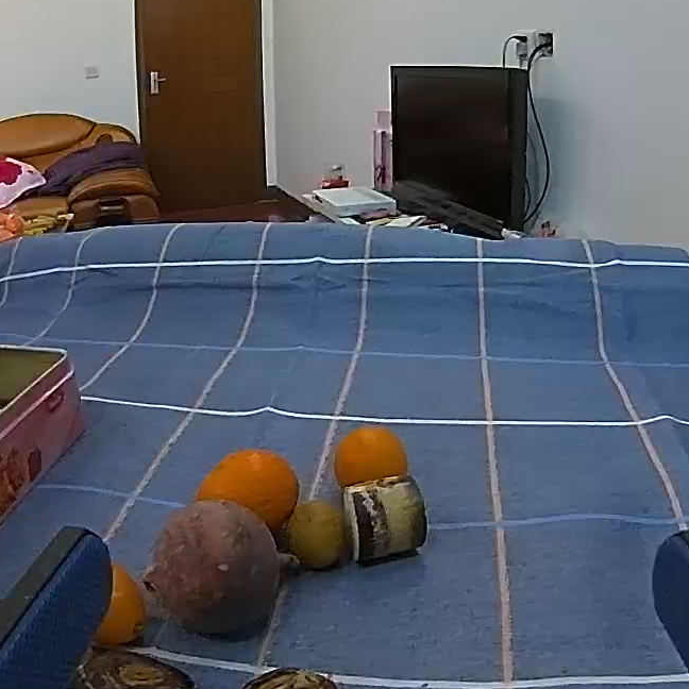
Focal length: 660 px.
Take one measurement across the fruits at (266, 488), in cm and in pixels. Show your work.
Actual size ~ 3.9 cm
Endpoints: (213, 467), (297, 501)
Apparent size = sqrt((297 - 213)**2 + (501 - 467)**2) = 91 px
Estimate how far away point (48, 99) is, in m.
3.664
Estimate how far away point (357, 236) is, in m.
0.528
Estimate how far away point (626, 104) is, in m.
1.410
